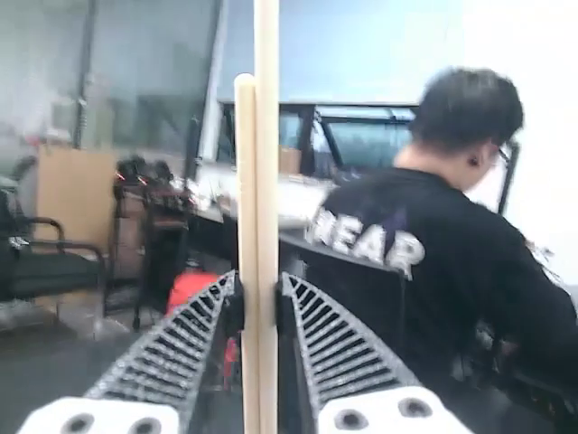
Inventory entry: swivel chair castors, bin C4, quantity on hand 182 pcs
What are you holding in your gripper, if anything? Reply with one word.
Sticks
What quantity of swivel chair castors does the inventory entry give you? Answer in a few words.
182 pcs
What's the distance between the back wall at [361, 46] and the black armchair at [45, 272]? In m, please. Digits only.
2.12
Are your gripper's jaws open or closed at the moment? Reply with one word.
Closed
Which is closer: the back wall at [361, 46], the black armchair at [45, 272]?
black armchair
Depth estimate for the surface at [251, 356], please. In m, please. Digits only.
0.14
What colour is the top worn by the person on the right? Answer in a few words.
Black with white lettering
